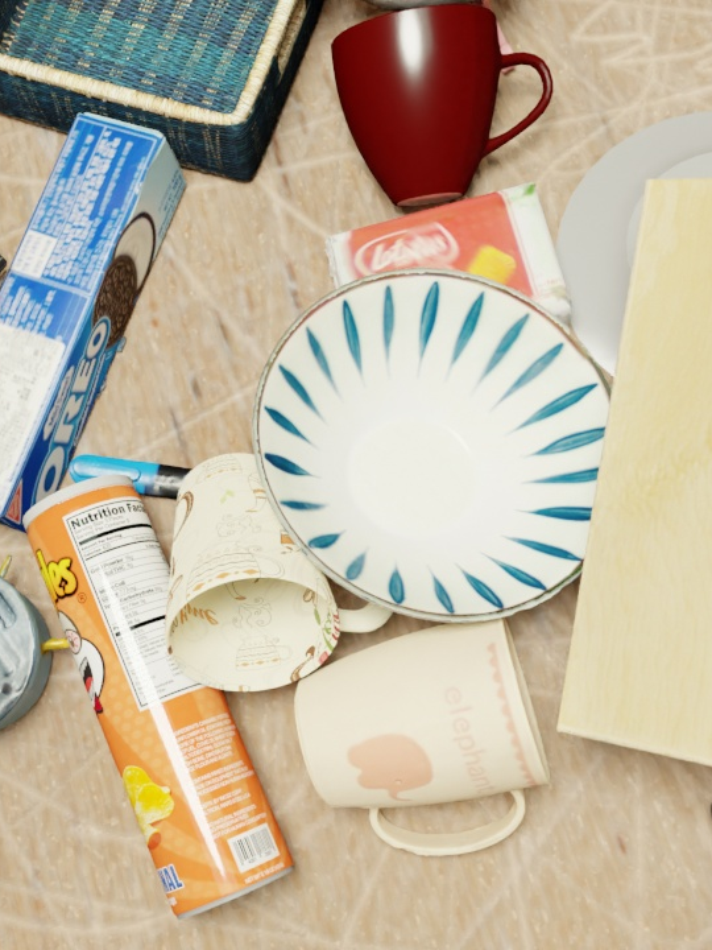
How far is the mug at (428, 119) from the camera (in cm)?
64.2
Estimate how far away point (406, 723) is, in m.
0.532
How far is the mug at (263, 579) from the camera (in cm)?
59.6
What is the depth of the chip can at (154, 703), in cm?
60.4
